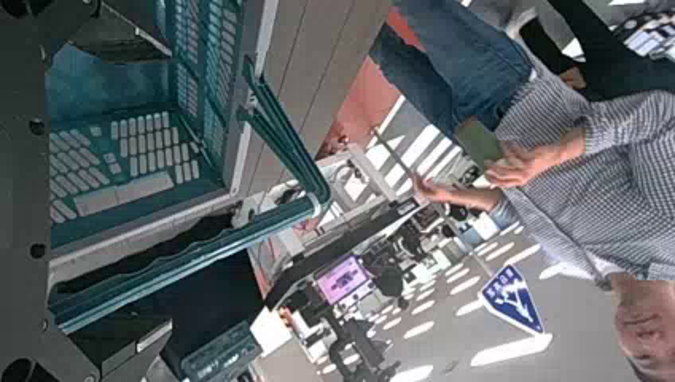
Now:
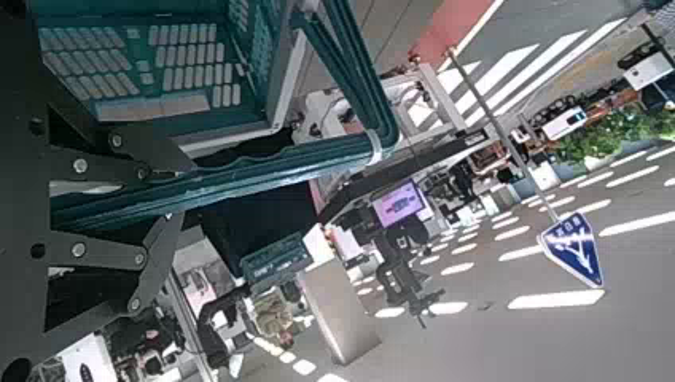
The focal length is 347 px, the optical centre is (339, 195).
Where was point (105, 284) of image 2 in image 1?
out of view
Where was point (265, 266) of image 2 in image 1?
[209, 364]
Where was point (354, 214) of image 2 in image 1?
[299, 295]
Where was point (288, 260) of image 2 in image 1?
[236, 353]
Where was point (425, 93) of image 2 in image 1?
[356, 169]
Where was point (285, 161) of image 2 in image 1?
moved
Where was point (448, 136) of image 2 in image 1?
[382, 207]
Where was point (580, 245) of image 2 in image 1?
[517, 296]
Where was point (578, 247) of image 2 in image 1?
[516, 298]
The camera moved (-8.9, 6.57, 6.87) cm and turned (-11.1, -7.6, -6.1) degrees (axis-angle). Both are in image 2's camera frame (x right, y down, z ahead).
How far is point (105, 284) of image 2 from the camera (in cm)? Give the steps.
Match in image 1: out of view, so can't triangulate
Depth ≈ 10.8 cm
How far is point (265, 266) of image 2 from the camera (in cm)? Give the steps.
Match in image 1: (209, 364)
Lens distortion: small
Corrected for the turn = (209, 364) rotated by (11.1, 7.6, 6.1) degrees = (254, 272)
Shift in x = 254 − 265 = -11 px
Pixels from centre = 254 − 339 = -85 px
Depth = (focal length × move right − pixels from centre × move ahead) / shift = (347 × (-8.9) − (-85) × 6.87) / (-11) = (-3088.3 − (-583.95)) / (-11) = -2504.35 / (-11) = 227.7 cm
